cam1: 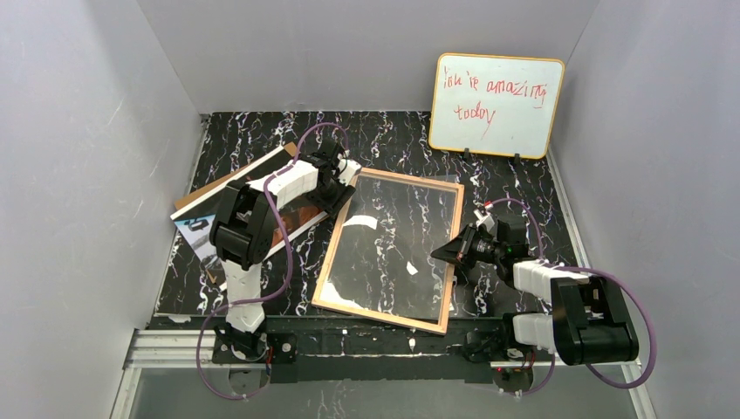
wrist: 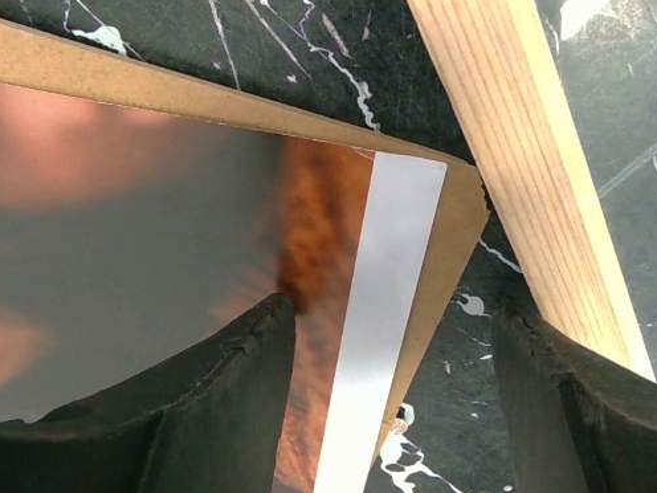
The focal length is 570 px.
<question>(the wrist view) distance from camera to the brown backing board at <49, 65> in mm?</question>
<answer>127 millimetres</answer>
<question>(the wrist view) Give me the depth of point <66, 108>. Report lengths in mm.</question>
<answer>132 millimetres</answer>
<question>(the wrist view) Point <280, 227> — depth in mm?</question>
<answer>142 millimetres</answer>
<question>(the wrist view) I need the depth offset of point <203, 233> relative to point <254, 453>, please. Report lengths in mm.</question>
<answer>34 millimetres</answer>
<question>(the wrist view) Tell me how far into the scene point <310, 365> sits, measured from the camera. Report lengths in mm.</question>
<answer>166 millimetres</answer>
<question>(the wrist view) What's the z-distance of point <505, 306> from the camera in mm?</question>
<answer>128 millimetres</answer>
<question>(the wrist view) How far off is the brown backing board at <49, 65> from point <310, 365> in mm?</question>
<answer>98 millimetres</answer>
